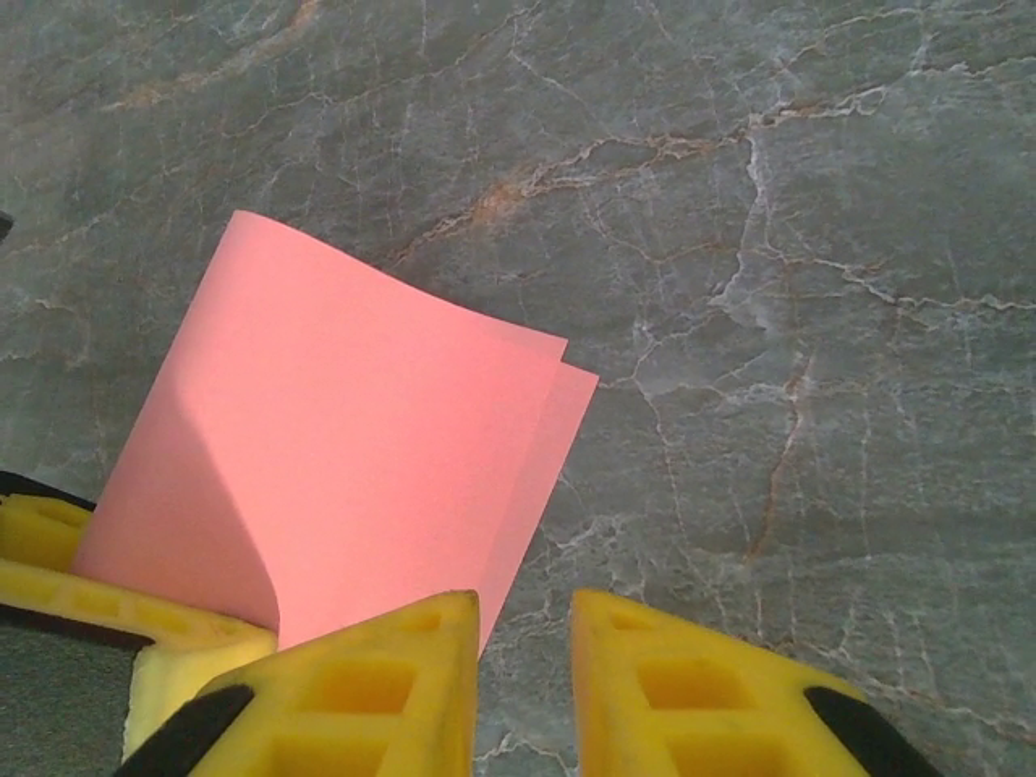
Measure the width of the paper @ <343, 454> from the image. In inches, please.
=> The real width of the paper @ <343, 454> is roughly 3.5in.
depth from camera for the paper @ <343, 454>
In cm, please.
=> Seen from the camera, the paper @ <343, 454> lies at a depth of 14.2cm.
